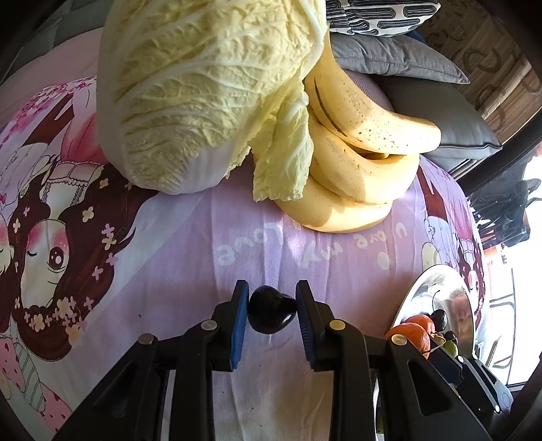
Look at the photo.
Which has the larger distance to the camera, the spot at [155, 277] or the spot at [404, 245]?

The spot at [404, 245].

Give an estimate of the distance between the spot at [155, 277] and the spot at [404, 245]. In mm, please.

249 millimetres.

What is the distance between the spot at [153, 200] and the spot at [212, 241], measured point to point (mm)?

59 millimetres.

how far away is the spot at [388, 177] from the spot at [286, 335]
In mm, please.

150 millimetres.

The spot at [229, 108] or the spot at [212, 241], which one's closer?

The spot at [229, 108].

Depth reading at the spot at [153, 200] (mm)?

144 millimetres.

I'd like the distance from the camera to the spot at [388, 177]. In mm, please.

149 millimetres.

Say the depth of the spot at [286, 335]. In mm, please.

139 millimetres.

